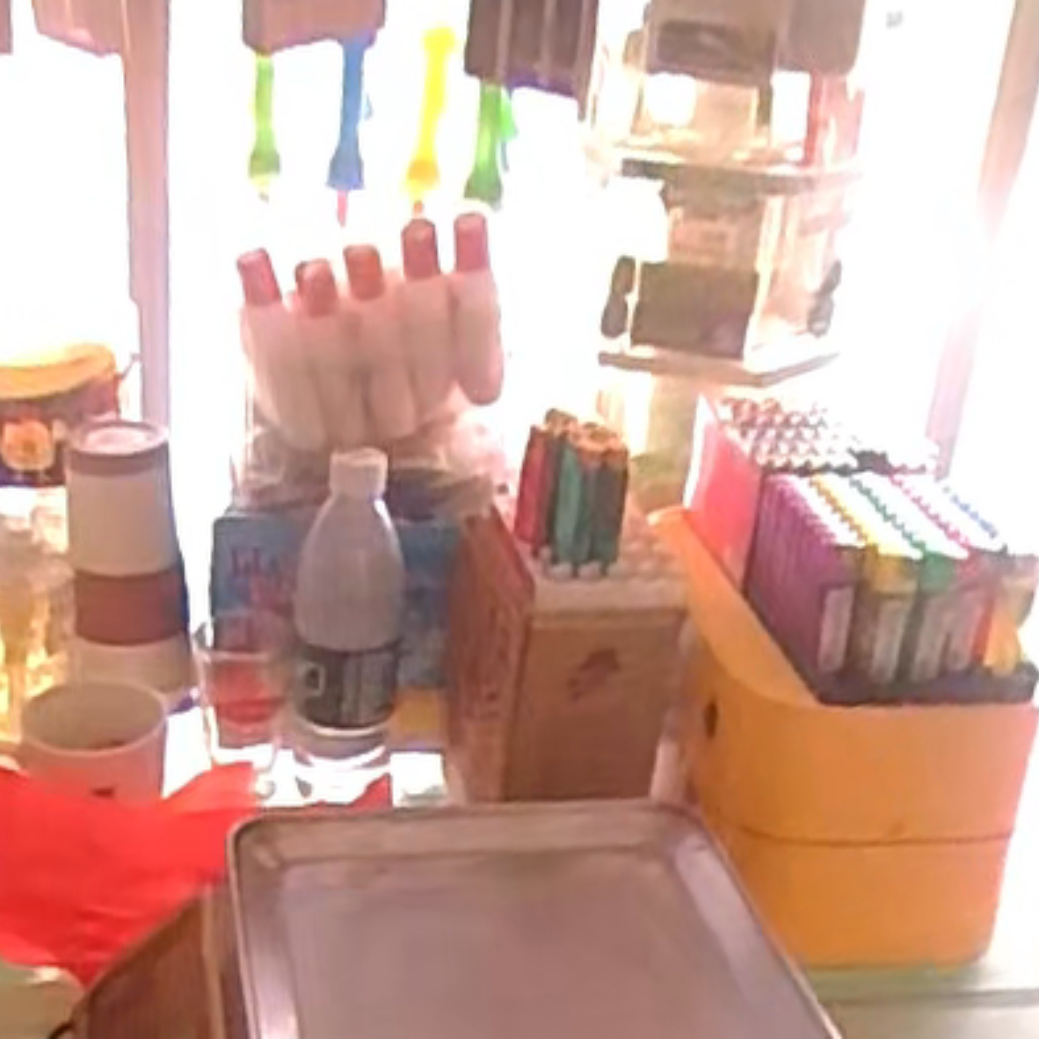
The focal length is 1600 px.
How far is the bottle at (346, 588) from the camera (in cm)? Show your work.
Opposite edges: (346, 449), (346, 763)
Physical size ≈ 19.1 cm
Size in the image = 763 - 449 = 314 px
Distance = focal length * physical size / size in the image = 1600 * 19.1 / 314 = 97.3 cm
